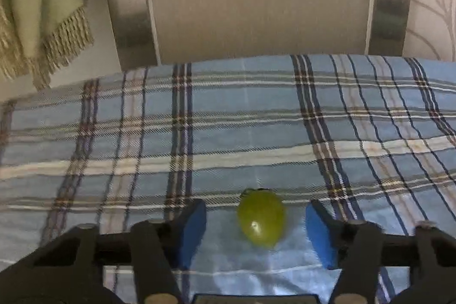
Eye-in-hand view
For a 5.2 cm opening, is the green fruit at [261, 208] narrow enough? Yes
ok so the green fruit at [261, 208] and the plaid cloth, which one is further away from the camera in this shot The plaid cloth
